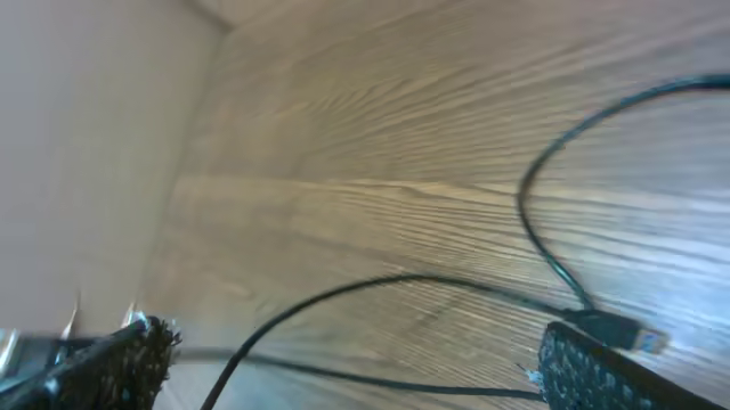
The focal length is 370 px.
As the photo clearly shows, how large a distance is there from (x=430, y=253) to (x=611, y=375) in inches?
10.22

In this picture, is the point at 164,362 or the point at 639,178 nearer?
the point at 164,362

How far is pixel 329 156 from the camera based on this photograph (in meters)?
0.471

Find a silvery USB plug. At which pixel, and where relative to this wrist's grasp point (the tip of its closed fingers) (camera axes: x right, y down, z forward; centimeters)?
(641,337), offset (16.2, 4.3, 11.8)

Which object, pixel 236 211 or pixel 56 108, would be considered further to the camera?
pixel 56 108

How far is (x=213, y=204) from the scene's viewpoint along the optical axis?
2.206 feet

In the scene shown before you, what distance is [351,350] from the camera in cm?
35.7

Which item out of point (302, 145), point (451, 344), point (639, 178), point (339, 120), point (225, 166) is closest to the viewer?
point (639, 178)

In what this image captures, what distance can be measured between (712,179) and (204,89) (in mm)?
943

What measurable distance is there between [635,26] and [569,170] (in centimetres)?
11.2

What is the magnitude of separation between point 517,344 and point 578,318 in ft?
0.147

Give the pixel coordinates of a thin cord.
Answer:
(526,215)

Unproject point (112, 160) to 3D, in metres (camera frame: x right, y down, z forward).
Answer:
(-0.531, -0.092, 0.782)

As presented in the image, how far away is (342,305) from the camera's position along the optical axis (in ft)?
1.254

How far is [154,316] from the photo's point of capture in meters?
0.722

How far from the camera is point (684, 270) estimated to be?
0.208 m

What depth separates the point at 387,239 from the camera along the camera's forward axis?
1.203 feet

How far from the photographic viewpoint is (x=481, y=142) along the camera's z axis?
323 mm

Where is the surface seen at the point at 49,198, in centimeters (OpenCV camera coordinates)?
(-60.8, -0.8, 71.5)
